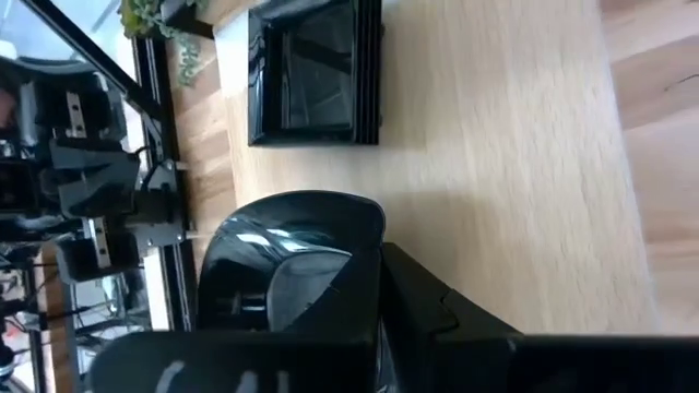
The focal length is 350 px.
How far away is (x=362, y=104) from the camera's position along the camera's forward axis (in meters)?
0.142

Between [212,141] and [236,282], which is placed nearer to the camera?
[236,282]

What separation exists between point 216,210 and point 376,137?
1.376ft

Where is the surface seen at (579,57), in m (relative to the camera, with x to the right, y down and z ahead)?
(0.072, -0.045, 0.110)

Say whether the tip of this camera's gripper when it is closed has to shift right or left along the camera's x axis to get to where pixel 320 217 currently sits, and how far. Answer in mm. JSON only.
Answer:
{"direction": "left", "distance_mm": 21}

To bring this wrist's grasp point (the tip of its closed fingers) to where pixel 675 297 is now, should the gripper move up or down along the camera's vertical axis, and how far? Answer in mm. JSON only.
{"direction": "down", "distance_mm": 39}

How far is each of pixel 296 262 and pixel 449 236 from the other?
0.195 ft

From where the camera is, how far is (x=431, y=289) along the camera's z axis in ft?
0.243

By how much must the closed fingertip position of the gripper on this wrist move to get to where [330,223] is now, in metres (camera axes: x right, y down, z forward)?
(-0.018, -0.011, 0.013)

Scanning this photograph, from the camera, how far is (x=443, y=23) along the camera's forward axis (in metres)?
0.135

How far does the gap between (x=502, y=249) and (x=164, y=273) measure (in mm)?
592

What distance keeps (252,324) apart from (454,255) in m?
0.080

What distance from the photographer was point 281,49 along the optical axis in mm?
166

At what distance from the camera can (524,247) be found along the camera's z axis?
0.122 metres

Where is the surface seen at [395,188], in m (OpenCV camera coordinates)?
(0.018, -0.005, 0.151)

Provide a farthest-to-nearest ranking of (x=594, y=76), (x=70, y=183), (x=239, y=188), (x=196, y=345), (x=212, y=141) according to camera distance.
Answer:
(x=212, y=141), (x=70, y=183), (x=239, y=188), (x=594, y=76), (x=196, y=345)

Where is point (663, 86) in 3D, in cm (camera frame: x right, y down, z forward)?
(18.4, -6.7, 20.6)

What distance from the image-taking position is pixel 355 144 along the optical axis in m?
0.143

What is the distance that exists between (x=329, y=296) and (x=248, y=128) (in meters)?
0.119

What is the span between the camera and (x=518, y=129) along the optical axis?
0.122m

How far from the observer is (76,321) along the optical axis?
1200mm

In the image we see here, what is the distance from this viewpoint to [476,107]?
130 millimetres

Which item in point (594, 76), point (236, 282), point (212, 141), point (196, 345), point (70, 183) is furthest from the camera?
point (212, 141)

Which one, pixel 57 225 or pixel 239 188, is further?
pixel 57 225

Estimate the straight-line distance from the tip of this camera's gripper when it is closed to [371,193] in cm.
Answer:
5.4

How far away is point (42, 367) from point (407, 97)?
5.207ft

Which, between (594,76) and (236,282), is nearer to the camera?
(594,76)
